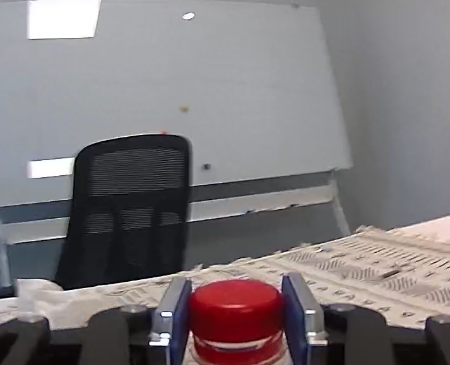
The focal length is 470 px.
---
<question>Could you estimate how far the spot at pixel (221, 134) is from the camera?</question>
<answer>About 2.07 m.</answer>
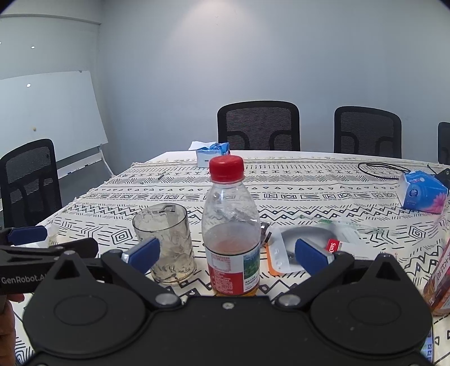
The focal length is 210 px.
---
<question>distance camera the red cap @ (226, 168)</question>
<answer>About 0.19 m.</answer>
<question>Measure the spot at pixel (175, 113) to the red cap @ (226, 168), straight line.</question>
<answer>About 1.83 m.</answer>
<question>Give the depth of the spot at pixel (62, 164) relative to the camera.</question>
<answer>About 1.44 m.</answer>
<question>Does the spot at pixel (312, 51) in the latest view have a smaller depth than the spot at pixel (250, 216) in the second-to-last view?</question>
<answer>Yes.</answer>
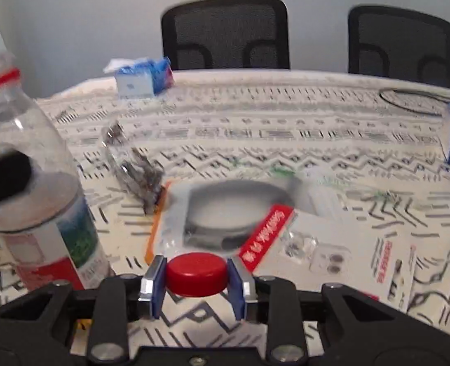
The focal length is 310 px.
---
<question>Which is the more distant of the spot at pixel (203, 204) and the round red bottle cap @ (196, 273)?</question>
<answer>The spot at pixel (203, 204).</answer>
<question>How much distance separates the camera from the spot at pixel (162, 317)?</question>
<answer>About 0.19 m.</answer>
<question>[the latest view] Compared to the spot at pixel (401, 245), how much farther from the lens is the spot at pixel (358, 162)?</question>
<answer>About 0.14 m.</answer>
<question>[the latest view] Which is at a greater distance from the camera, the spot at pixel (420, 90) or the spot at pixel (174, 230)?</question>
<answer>The spot at pixel (420, 90).</answer>
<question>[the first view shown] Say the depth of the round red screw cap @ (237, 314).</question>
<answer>About 0.13 m.</answer>
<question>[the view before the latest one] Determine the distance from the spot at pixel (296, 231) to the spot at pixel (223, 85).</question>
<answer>About 1.60 m.</answer>
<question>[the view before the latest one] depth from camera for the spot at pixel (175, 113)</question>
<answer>About 1.82 m.</answer>
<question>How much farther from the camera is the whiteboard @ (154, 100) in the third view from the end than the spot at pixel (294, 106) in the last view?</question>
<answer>1.44 m.</answer>
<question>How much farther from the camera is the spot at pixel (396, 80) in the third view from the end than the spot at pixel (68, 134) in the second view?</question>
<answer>0.69 m.</answer>
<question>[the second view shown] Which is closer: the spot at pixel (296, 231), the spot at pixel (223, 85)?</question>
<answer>The spot at pixel (296, 231).</answer>
